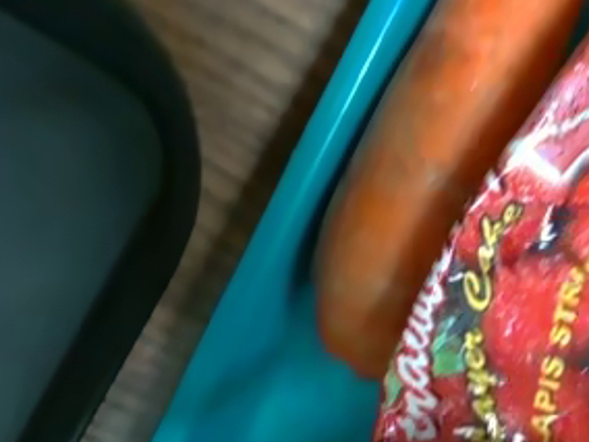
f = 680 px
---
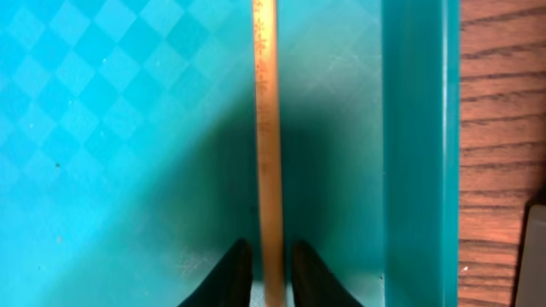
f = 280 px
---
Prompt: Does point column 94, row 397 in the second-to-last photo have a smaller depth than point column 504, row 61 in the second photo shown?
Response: no

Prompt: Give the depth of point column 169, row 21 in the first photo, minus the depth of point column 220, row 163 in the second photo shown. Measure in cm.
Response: 2.6 cm

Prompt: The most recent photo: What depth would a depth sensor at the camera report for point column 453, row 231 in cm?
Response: 7.9 cm

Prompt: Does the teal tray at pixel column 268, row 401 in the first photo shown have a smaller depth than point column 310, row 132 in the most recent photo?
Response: no

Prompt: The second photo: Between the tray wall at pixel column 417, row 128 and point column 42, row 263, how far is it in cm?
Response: 14.8 cm

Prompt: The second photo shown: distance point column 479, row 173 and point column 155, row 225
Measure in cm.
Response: 11.5 cm

